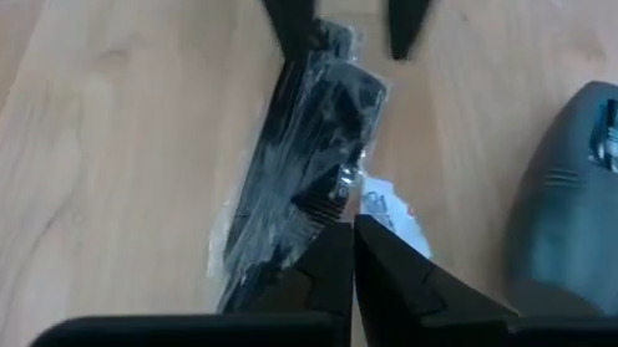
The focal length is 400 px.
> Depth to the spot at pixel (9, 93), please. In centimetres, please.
16.8
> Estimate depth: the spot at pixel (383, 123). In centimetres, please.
17.2
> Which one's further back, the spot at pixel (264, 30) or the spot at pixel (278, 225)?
spot at pixel (264, 30)
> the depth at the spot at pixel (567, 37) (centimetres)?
19.7
